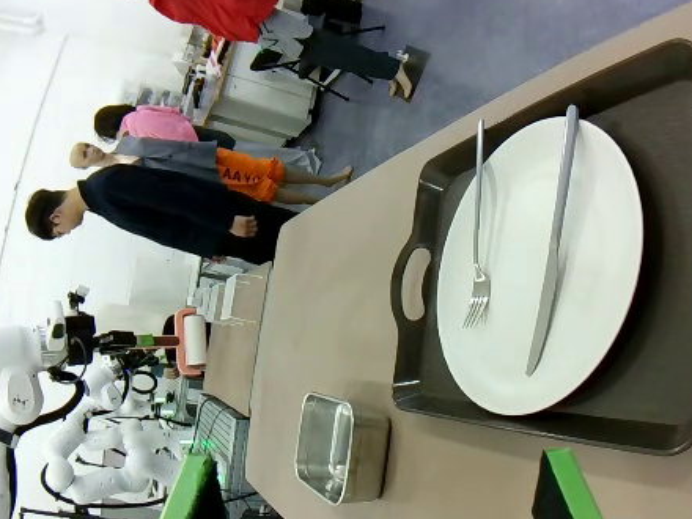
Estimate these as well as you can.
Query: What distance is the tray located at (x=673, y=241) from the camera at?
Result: Around 0.35 metres.
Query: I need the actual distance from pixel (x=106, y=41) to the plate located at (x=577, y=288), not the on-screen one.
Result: Straight line: 5.22 metres.
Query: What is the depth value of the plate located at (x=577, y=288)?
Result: The depth is 0.41 metres.
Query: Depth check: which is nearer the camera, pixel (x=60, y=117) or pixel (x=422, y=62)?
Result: Going with pixel (x=422, y=62).
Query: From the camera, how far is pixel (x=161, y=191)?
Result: Around 2.33 metres.
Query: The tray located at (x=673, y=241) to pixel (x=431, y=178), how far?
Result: Around 0.34 metres.
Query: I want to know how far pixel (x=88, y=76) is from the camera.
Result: The depth is 4.52 metres.
